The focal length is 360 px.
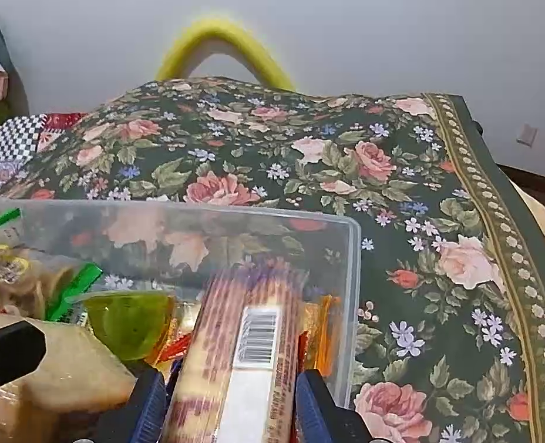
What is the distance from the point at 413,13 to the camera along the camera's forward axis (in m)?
1.03

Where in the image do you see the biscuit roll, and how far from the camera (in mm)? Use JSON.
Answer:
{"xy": [239, 373], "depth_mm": 98}

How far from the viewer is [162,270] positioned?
0.23 m

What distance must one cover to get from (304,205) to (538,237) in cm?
21.4

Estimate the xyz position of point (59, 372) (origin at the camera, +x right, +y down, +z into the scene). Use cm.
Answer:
(-8.6, 5.9, 12.0)

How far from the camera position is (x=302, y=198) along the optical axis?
31.1 centimetres

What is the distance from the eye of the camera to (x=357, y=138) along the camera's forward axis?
1.284ft

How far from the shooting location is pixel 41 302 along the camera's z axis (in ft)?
0.54

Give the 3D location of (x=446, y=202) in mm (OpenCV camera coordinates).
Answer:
(158, -23, 305)

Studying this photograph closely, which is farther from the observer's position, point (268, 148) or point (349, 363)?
point (268, 148)

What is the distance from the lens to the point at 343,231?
7.05 inches

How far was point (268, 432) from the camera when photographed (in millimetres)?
83

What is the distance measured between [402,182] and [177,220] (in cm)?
23.6

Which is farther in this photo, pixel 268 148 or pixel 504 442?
pixel 268 148

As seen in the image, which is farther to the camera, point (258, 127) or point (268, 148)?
point (258, 127)

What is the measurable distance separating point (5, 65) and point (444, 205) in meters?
1.58

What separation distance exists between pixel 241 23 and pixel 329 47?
1.014 feet

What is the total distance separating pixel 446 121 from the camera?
1.385ft
